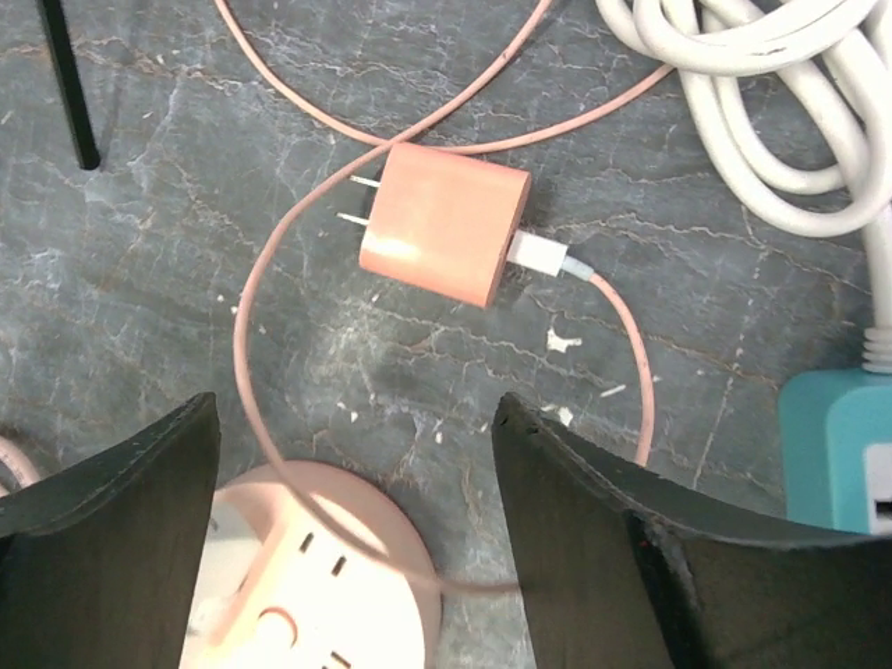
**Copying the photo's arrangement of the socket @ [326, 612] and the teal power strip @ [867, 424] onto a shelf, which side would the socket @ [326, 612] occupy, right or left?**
left

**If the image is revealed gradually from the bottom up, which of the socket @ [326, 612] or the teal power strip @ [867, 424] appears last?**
the teal power strip

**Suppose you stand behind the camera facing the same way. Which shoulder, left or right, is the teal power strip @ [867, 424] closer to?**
right

